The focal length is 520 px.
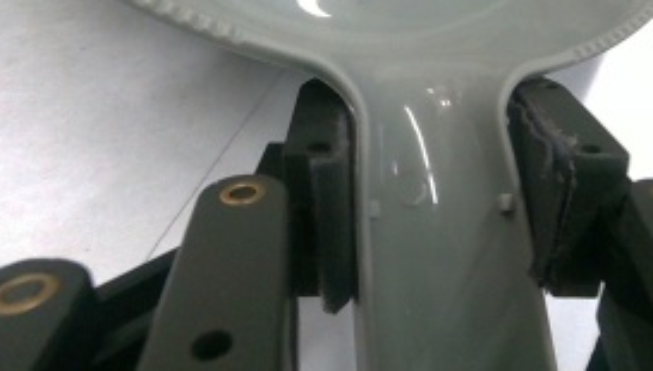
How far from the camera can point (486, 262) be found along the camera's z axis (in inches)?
3.37

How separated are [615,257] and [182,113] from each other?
9.1cm

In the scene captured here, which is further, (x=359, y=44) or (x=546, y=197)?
(x=359, y=44)

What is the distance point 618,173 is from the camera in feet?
0.246

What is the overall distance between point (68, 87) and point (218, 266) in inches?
2.76

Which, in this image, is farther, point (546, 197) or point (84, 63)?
point (84, 63)

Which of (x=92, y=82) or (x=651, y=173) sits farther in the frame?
(x=651, y=173)

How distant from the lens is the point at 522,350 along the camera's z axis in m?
0.079

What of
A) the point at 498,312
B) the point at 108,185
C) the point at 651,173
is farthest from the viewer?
the point at 651,173

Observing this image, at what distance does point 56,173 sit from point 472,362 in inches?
3.49

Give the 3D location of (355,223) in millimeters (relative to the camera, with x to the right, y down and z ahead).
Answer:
(5, 6, 89)

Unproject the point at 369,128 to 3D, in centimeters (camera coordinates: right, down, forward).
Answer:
(0.8, -1.1, 9.5)

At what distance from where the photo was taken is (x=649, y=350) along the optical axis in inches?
2.61

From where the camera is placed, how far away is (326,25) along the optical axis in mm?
118

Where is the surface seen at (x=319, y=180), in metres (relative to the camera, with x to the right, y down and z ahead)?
(-0.001, -0.001, 0.081)

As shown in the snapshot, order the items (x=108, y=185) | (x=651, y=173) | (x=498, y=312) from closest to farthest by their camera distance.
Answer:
(x=498, y=312), (x=108, y=185), (x=651, y=173)

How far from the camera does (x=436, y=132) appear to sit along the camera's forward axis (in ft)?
0.310

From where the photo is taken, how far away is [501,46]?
0.376 ft

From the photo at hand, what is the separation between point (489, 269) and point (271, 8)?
7.3 centimetres

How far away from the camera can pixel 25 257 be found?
10.9cm

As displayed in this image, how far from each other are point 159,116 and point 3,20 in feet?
0.117

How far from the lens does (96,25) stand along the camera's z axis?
0.386 ft

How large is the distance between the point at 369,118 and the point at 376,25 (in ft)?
0.114
